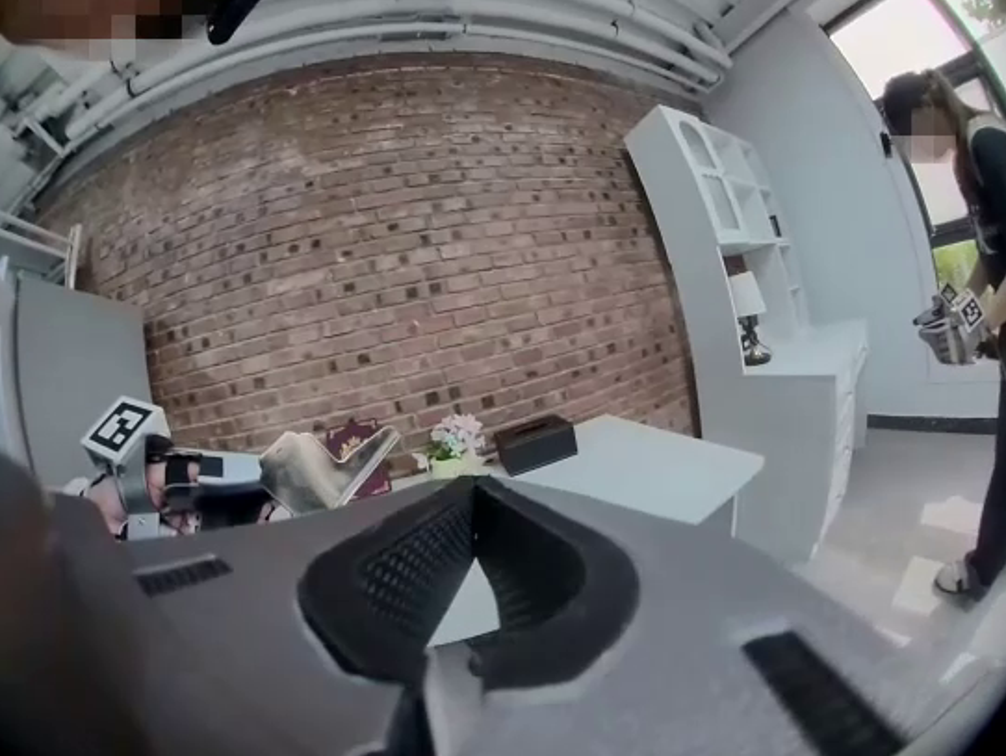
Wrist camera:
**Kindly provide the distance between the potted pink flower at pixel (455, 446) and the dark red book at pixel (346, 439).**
I'd say 34.4 cm.

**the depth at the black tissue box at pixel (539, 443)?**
Close to 72.2 cm.

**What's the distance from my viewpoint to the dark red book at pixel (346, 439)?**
Close to 76.8 cm.

